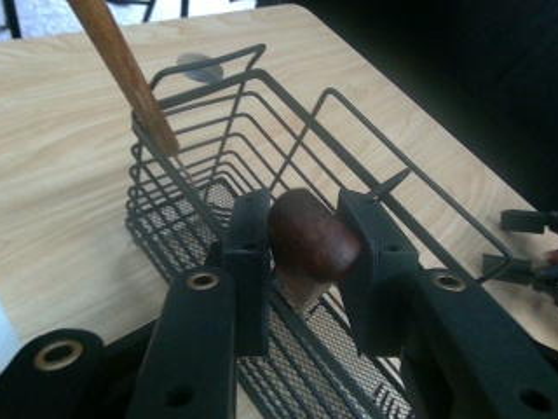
farther from lens, the point at [2, 357] or the brown wooden handle located at [314, 238]: the point at [2, 357]
farther from lens, the point at [403, 250] or the point at [89, 46]: the point at [89, 46]
farther from lens, the point at [499, 27] or the point at [119, 95]: the point at [499, 27]
range to the point at [170, 91]: 36.5 cm
the point at [417, 213] depth (from camera): 38.6 cm
the brown wooden handle located at [314, 238] to the point at [89, 46] straight line: 38.0 cm
the point at [170, 91] to the point at [2, 357] straight line: 25.9 cm
Distance (the point at [403, 250], the point at [119, 95]): 33.2 cm
